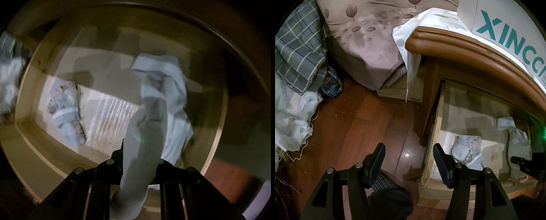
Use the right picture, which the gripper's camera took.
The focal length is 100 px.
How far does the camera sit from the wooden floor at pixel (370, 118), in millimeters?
564 millimeters.
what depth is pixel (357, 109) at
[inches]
23.4 inches.
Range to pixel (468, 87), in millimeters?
282 millimeters.
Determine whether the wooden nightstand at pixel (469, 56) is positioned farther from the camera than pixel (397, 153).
No.
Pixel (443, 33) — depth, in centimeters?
7.7 centimeters.
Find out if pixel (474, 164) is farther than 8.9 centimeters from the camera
Yes.
